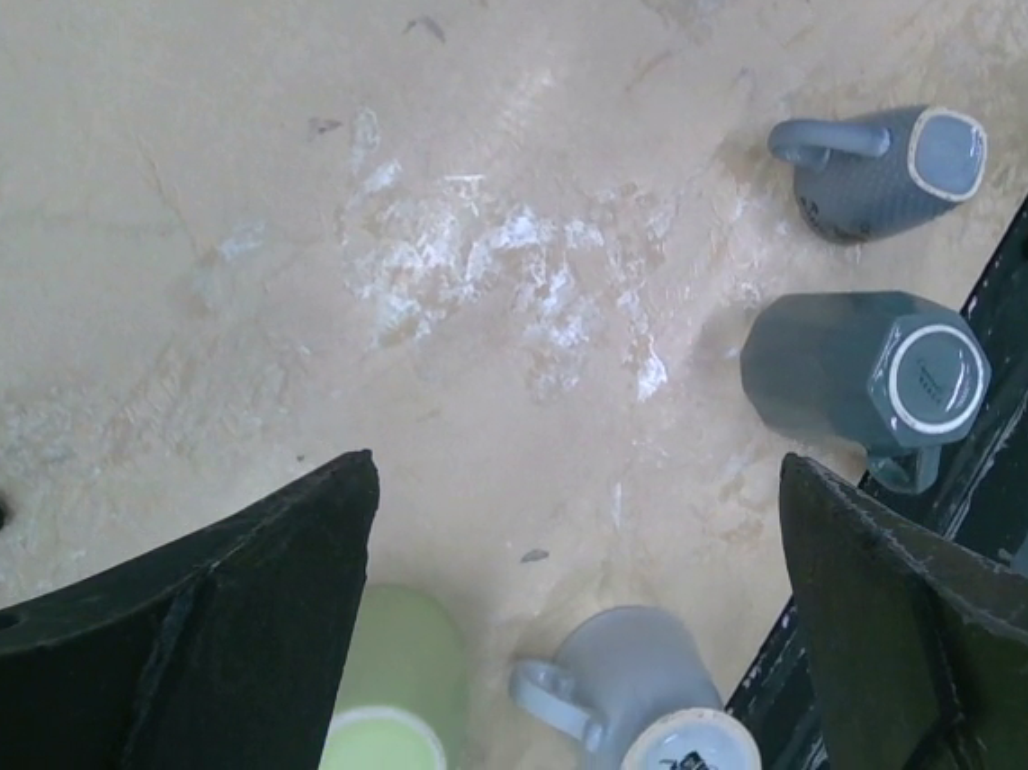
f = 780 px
If a cover slid in from the right edge of the image, would the grey mug at column 890, row 166 be hidden before or after the green mug at column 402, row 697?
before

If the green mug at column 402, row 697 and the grey mug at column 890, row 166 swapped places, which one would move rightward in the picture, the grey mug at column 890, row 166 or the green mug at column 402, row 697?
the green mug

